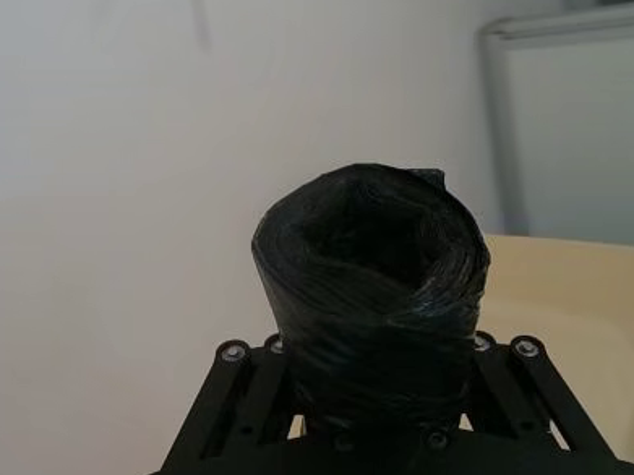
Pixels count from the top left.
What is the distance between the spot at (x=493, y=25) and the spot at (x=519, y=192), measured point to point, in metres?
0.239
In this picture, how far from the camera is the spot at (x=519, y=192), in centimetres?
90.9
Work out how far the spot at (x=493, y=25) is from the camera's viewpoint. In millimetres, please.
811
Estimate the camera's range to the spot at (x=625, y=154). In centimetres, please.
79.5
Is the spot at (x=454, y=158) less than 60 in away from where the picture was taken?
yes
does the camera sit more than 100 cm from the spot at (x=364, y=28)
no
